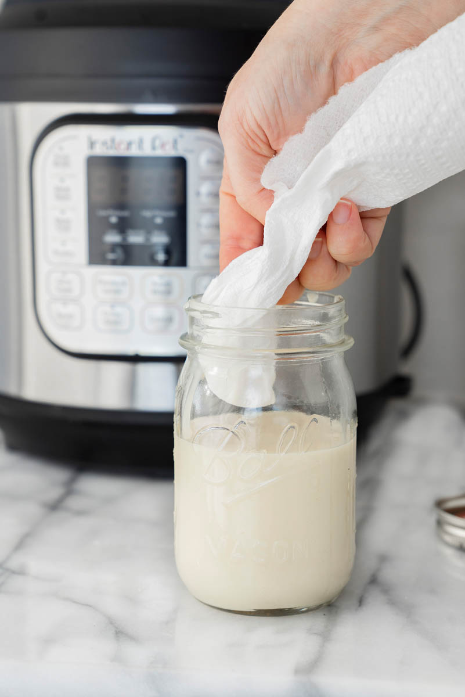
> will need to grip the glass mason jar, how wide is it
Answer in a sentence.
My estimate is 3.0 inches.
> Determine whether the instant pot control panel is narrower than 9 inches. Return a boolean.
True
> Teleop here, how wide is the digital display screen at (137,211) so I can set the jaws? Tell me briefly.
Around 2.3 inches, I'd say.
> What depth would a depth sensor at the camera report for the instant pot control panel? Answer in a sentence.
I'd estimate 24.3 inches.
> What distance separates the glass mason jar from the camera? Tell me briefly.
About 19.5 inches from the camera.
